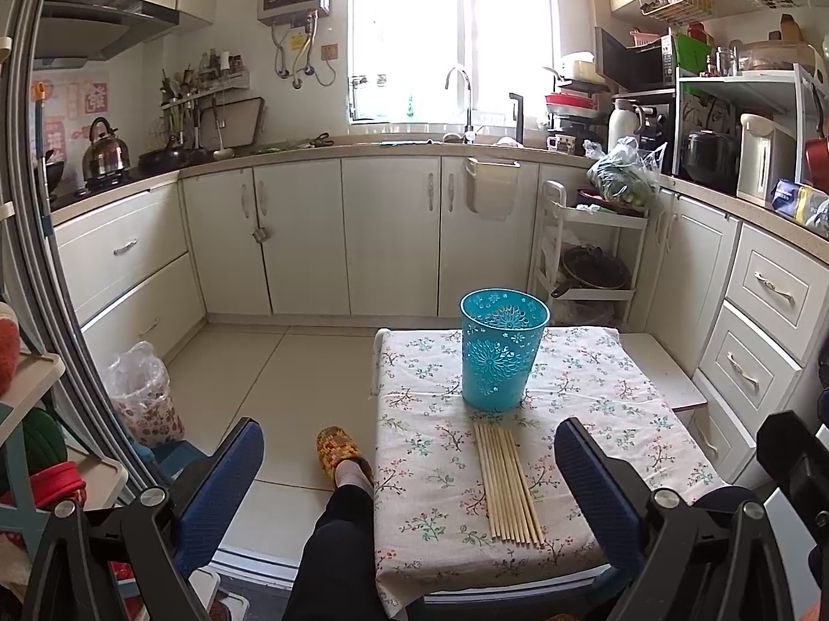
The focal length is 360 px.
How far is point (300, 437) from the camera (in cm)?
104.3
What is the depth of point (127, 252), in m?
1.021
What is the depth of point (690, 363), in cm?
84.0
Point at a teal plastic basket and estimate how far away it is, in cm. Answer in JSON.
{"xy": [508, 339], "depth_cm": 46.9}
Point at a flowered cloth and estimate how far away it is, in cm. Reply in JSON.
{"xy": [430, 522], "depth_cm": 37.3}
